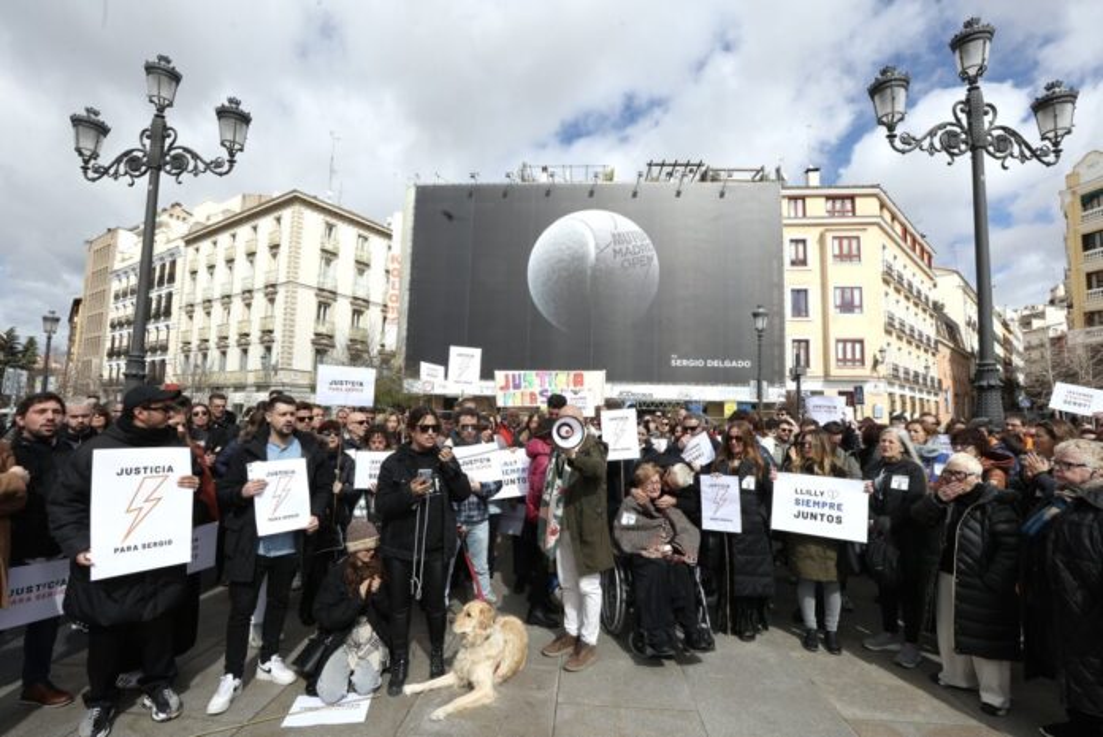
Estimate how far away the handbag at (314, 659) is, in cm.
386.6
